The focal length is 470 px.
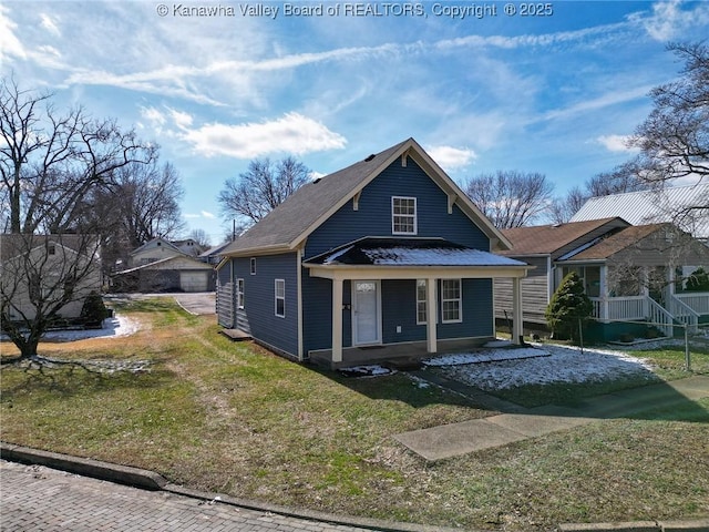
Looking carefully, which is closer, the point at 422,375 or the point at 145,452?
the point at 145,452

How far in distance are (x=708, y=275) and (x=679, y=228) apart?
14.5ft

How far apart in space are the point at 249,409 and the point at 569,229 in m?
18.4

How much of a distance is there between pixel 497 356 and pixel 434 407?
5.71 m

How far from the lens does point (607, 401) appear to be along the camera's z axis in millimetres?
9312

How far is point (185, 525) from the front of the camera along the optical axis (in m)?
4.67

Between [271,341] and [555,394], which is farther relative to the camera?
[271,341]

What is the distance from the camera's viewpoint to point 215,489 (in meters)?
5.48

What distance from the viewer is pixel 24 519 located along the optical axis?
4.82m

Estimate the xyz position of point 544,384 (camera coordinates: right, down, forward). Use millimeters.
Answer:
(4314, 2679, 10594)

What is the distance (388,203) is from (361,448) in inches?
363

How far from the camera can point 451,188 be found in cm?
1524

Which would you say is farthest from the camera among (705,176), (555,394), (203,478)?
(705,176)

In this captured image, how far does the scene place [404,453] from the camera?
6.49m

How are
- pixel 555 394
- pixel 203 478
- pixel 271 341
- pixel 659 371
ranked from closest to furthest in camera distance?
pixel 203 478, pixel 555 394, pixel 659 371, pixel 271 341

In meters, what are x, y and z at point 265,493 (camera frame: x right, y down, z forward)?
(-1.02, 2.60, 5.33)

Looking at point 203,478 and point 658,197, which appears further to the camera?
point 658,197

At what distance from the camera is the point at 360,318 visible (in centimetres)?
1399

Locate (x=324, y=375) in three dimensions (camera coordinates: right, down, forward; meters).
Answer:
(-0.75, 2.68, 11.45)

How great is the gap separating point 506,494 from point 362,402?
4.14 metres

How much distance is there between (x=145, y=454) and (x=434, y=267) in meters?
8.63

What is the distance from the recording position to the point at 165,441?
6961 mm

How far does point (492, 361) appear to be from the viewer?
13125mm
